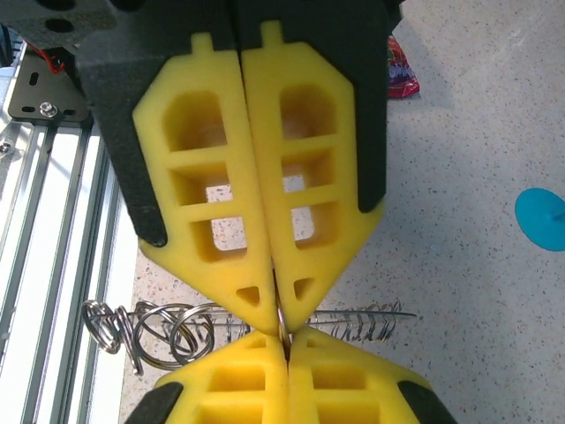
**left or right of the gripper, the red snack packet at (403,83)?
Options: left | right**
right

**Would the hand remain short of the red snack packet at (403,83) following a 22 cm forward move along its axis?
Options: Yes | No**
Yes

